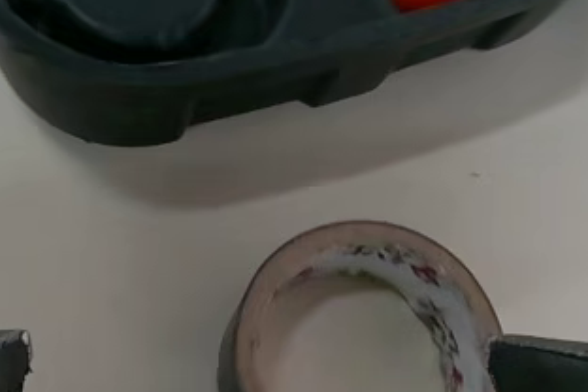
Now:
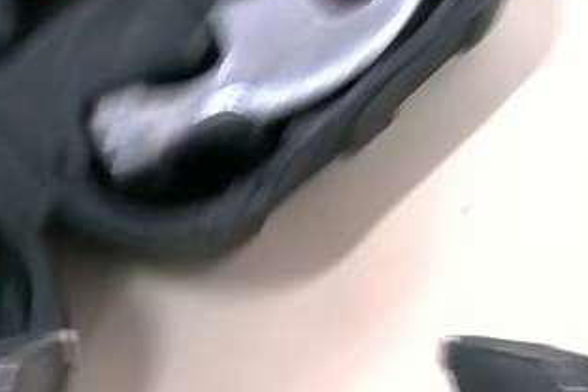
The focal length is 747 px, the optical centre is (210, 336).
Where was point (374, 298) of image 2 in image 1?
out of view
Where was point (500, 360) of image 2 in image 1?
on the gripper
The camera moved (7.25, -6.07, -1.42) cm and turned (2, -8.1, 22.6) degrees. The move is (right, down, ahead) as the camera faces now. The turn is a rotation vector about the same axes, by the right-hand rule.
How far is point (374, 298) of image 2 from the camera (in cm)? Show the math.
Match in image 1: out of view, so can't triangulate
Estimated depth ≈ 16.8 cm
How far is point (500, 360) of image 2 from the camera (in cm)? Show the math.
Match in image 1: it moves with the camera, so can't triangulate
Estimated depth ≈ 9.0 cm
